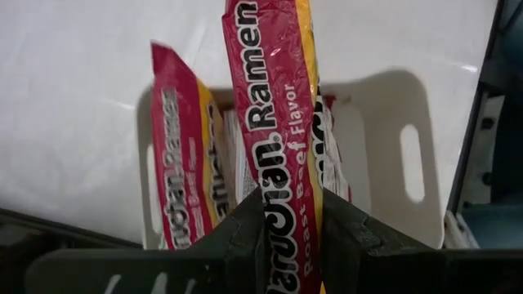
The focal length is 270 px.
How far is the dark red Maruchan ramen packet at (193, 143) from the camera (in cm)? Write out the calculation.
Real span ≈ 3.1 cm
Opposite edges: (154, 147), (215, 142)
Apparent span = √((215 − 154)² + (147 − 142)²) = 61 px
Depth = focal length × real span ÷ apparent span = 270 × 3.1 ÷ 61 = 13.7 cm
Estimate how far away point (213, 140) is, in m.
0.144
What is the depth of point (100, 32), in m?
0.232
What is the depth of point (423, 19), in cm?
28.2
